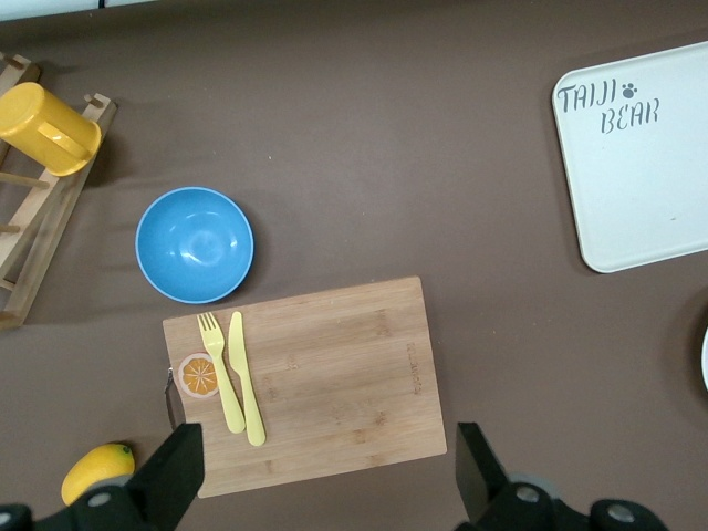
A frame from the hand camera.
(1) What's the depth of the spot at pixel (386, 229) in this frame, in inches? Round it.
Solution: 22 in.
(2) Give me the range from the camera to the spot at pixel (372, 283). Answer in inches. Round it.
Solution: 21 in.
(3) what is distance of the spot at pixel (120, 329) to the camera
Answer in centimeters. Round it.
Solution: 55 cm.
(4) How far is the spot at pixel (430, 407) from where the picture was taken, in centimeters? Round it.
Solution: 55 cm.
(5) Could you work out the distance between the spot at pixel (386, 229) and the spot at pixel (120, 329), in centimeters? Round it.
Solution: 37 cm.
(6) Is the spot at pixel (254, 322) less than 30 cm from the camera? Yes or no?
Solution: No.
